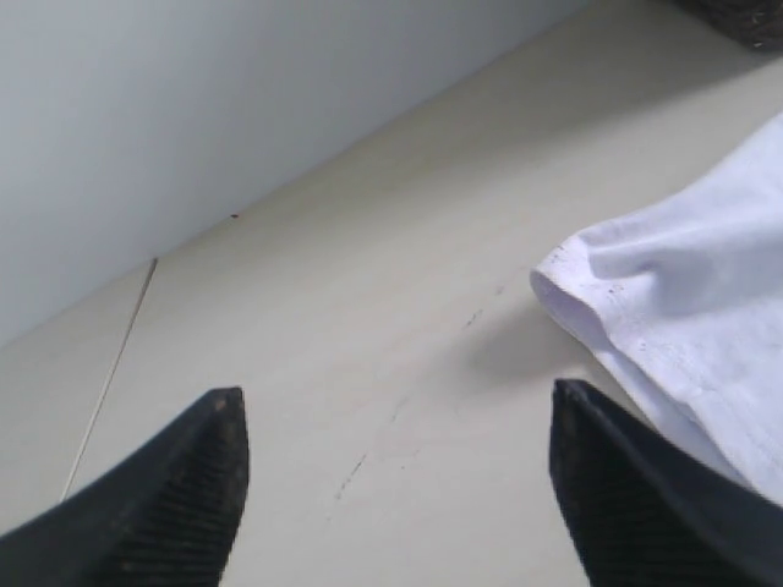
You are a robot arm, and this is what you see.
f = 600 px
Q: How far into the scene is the basket at (x=751, y=23), counting from the camera?
1. 16.3 in
2. 31.8 in
3. 62.0 in
A: 1
Q: Is the cloth at (x=667, y=287) positioned less than 5.7 in from the arm's fingertips?
1. Yes
2. No
A: 2
Q: How much left-right adjustment before the fingers are lined up with the basket at (x=751, y=23)?
1. 9.7 in left
2. 9.7 in right
A: 2
